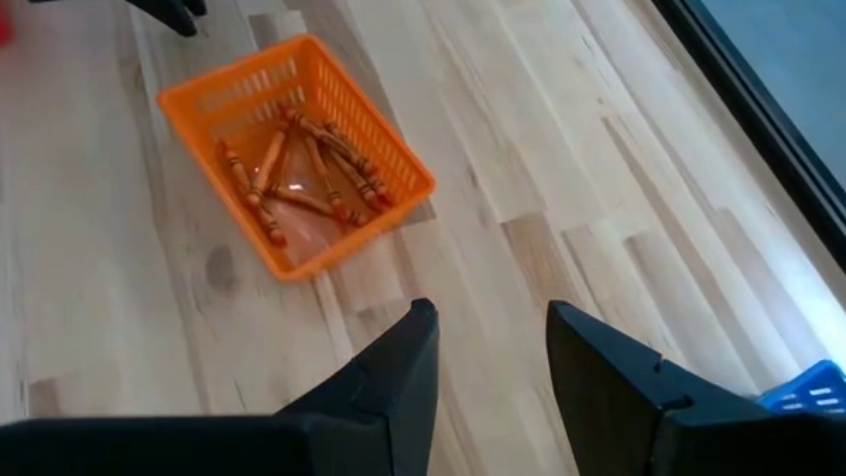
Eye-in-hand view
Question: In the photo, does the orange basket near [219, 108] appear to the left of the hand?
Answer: yes

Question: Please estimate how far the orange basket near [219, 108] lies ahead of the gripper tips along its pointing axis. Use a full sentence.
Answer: The remaining forward travel before the fingers are even with the orange basket near [219, 108] is 23.0 cm.

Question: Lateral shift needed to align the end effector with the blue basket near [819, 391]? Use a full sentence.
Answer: The TCP must translate sideways to align with the blue basket near [819, 391], by 22.6 cm right.

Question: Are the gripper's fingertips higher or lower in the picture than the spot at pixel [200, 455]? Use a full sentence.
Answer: In the picture, the gripper's fingertips appear higher than the spot at pixel [200, 455].

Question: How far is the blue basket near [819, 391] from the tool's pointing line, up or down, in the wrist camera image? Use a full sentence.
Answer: Relative to where the jaws point in the wrist view, the blue basket near [819, 391] is 14.0 cm down.

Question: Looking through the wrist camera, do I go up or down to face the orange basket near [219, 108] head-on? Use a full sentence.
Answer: In image space, the end effector points at the orange basket near [219, 108] after moving up.

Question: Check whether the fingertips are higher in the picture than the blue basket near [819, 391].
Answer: Yes.

